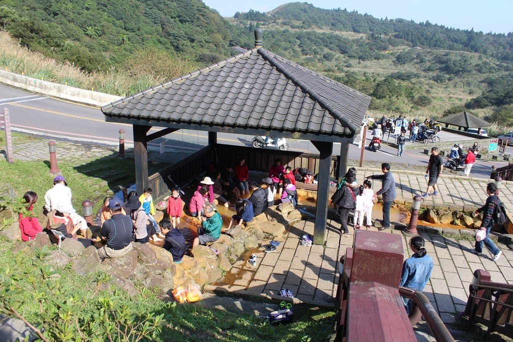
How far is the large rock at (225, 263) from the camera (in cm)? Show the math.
Endpoints: (217, 256), (231, 268)
True span ~ 33.5 cm
Span in pixels = sqrt((231 - 217)**2 + (268 - 256)**2) = 18 px
Focal length ~ 390 px
Distance = focal length * true span / span in pixels = 390 * 33.5 / 18 = 725.8 cm
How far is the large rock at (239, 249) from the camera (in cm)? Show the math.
Endpoints: (235, 241), (239, 256)
True span ~ 32.3 cm
Span in pixels = sqrt((239 - 235)**2 + (256 - 241)**2) = 16 px
Distance = focal length * true span / span in pixels = 390 * 32.3 / 16 = 787.3 cm
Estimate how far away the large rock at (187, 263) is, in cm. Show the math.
Endpoints: (179, 263), (198, 263)
True span ~ 34.0 cm
Span in pixels = 198 - 179 = 19 px
Distance = focal length * true span / span in pixels = 390 * 34.0 / 19 = 697.9 cm
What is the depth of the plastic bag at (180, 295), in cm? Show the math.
Endpoints: (180, 286), (180, 303)
True span ~ 26.5 cm
Span in pixels = 303 - 286 = 17 px
Distance = focal length * true span / span in pixels = 390 * 26.5 / 17 = 607.9 cm
